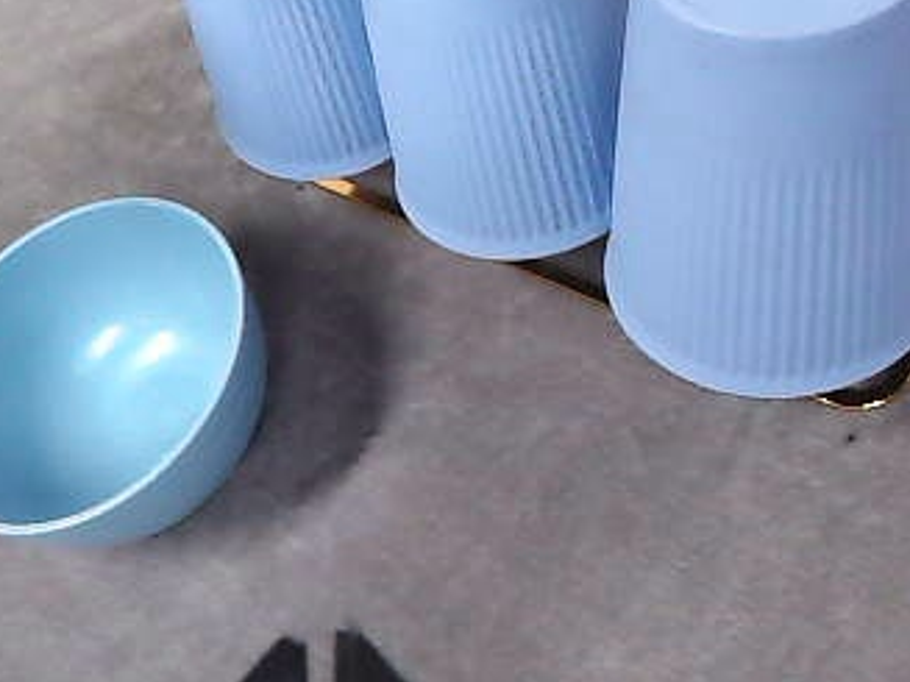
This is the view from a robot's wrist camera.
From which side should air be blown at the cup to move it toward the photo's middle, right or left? right
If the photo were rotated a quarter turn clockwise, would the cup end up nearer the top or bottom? bottom
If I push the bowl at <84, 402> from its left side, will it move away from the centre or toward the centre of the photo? toward the centre
